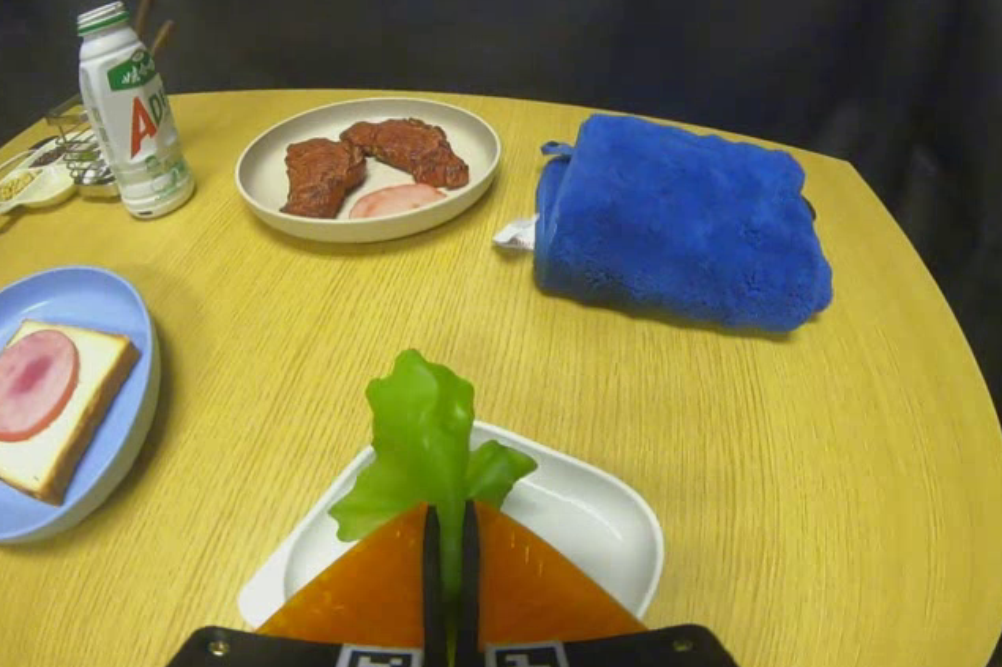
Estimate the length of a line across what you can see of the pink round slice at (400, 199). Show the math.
Real size ~ 6.5 cm
Opposite edges: (354, 207), (442, 192)
Size in the image = sqrt((442 - 354)**2 + (207 - 192)**2) = 89 px
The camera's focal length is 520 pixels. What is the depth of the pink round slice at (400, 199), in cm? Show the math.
Depth = focal length * real size / size in the image = 520 * 6.5 / 89 = 38.0 cm
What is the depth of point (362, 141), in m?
0.419
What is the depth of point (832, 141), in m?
0.541
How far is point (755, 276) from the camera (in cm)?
25.2
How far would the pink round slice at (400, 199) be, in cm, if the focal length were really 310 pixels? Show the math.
Depth = focal length * real size / size in the image = 310 * 6.5 / 89 = 22.6 cm
